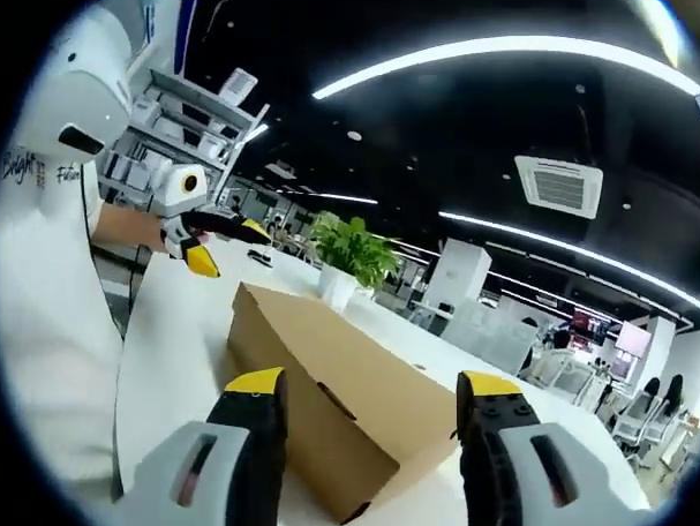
Tell me the distance from the viewpoint to the spot at pixel <243, 106>. Give it in metres.

Looks like 3.30 m.

Find the depth of the spot at pixel <542, 376>. Give it in metres.

About 1.62 m from the camera.

Okay, the spot at pixel <195, 226> versus the spot at pixel <488, 192>: which one's closer to the camera?

It's the spot at pixel <195, 226>.

distance camera the spot at pixel <461, 283>
Give it in metres.

That's 4.88 m.

Compare the depth of the spot at pixel <264, 219> and the spot at pixel <311, 133>; which is closer to the camera?

The spot at pixel <311, 133> is in front.

need distance the spot at pixel <488, 192> to the spot at pixel <542, 376>
Give it in metres.

Just about 2.54 m.

